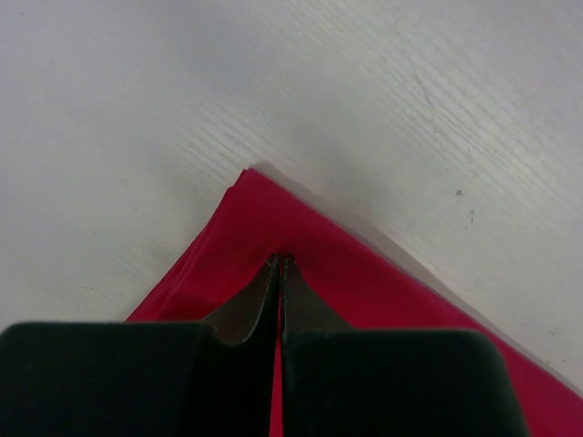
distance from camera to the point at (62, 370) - 31 mm
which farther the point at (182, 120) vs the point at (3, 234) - The point at (3, 234)
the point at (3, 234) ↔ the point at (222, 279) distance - 130 mm
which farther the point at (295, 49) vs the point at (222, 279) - The point at (222, 279)
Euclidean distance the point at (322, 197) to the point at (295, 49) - 62 mm
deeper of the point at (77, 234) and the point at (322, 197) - The point at (77, 234)
